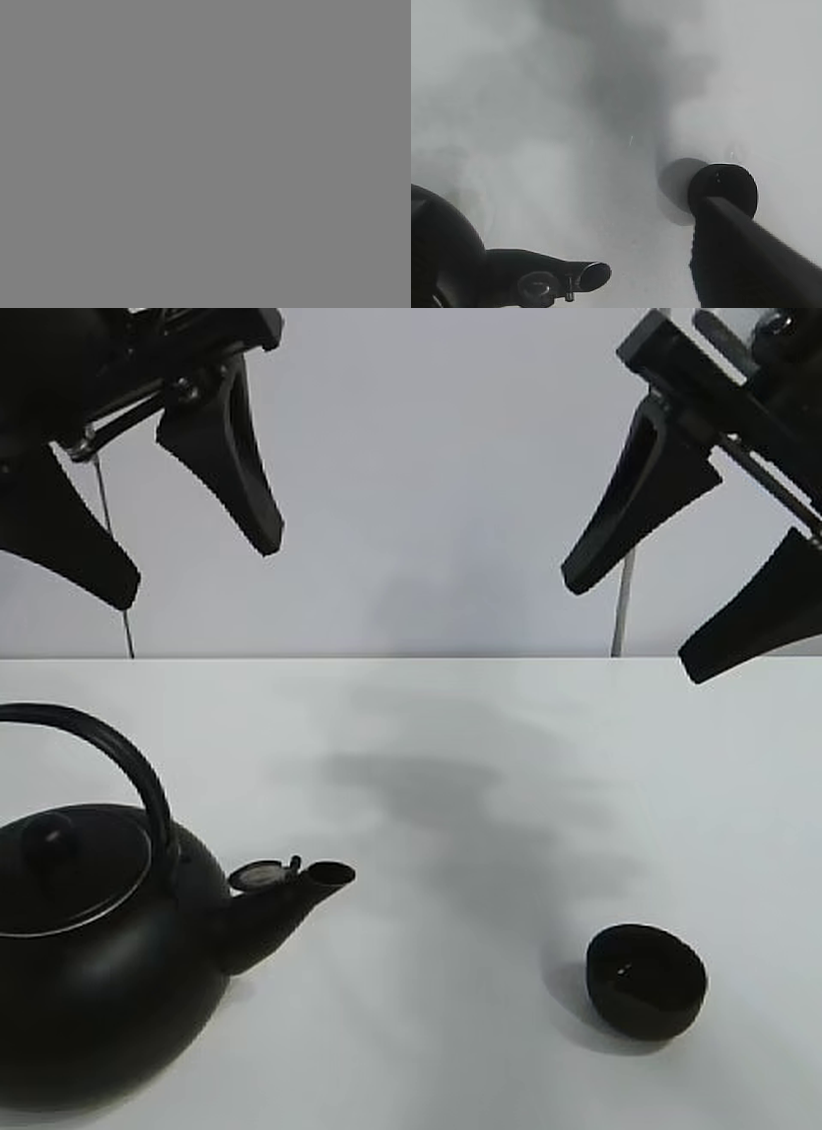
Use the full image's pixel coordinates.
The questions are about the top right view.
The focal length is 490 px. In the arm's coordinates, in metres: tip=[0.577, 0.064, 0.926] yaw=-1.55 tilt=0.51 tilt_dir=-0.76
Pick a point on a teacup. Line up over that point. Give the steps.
Teacup: at (723, 189)
Going straight down, the gripper lands at: (437, 151)
Offset right in the image ≈ 0.211 m
Offset up in the image ≈ -0.031 m
Image right, in the arm's axes = (cos(yaw), sin(yaw)) = (cos(-1.55), sin(-1.55)) = (0.021, -1.000)
Image up, in the arm's axes = (-sin(yaw), cos(yaw)) = (1.000, 0.021)
Move = offset right · image right + offset up · image up = 0.211 · (0.021, -1.000) + (-0.031) · (1.000, 0.021) = (-0.027, -0.212) m
Goal = tip + move = (0.577, 0.064) + (-0.027, -0.212) = (0.550, -0.148) m
Length of the move = √((-0.027)² + (-0.212)²) = 0.214 m
Lined up before the move (within 0.02 m)? 0.214 ≥ 0.02, so no
